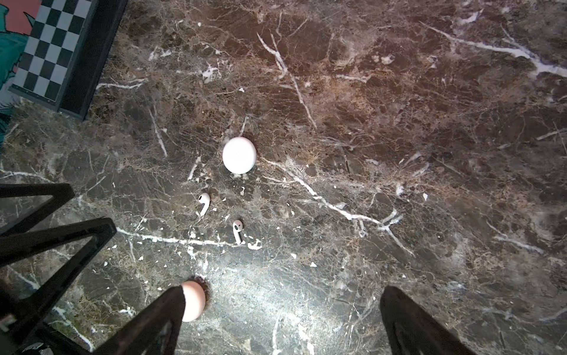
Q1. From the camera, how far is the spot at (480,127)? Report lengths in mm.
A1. ~243 millimeters.

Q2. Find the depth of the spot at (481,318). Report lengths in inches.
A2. ~9.0 inches.

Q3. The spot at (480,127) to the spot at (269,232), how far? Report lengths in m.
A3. ~0.294 meters.

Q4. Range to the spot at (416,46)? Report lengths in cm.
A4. ~26.4 centimeters.

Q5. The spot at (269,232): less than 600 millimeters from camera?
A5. Yes.

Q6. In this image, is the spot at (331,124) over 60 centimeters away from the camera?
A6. No.

